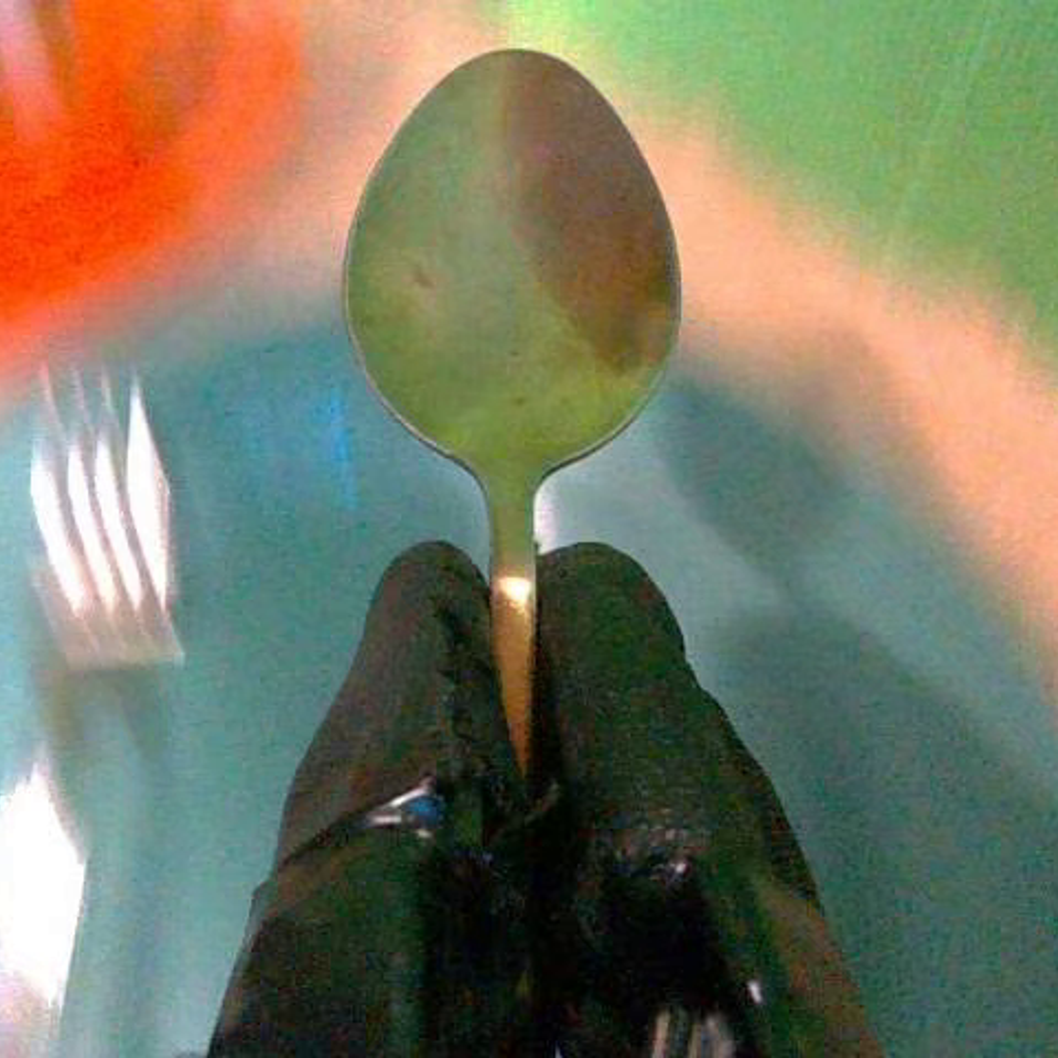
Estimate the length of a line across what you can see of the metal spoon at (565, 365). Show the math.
Physical size ≈ 3.9 cm
Endpoints: (411, 430), (678, 319)
Apparent size = √((678 − 411)² + (430 − 319)²) = 289 px
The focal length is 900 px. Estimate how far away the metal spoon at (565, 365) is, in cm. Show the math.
Distance from the camera = focal length × physical size ÷ apparent size = 900 × 3.9 ÷ 289 = 12.1 cm
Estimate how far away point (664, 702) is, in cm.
6.8
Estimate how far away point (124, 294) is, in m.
0.221
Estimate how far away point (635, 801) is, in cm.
6.1
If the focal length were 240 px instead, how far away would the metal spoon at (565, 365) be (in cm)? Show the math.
Distance from the camera = focal length × physical size ÷ apparent size = 240 × 3.9 ÷ 289 = 3.2 cm
